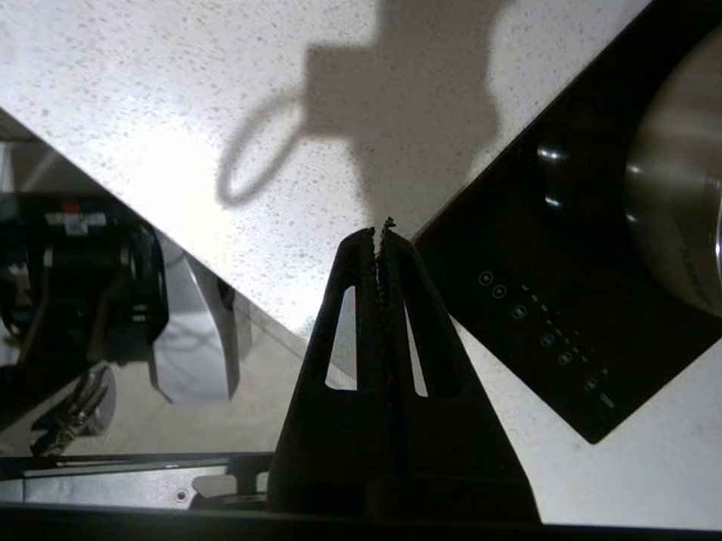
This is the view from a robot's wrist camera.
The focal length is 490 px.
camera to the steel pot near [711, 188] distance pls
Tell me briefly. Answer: Depth: 30.6 cm.
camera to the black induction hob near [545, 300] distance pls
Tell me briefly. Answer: Depth: 43.6 cm.
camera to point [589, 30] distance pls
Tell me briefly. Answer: Depth: 37.4 cm.
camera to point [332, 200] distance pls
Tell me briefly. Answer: Depth: 37.8 cm.
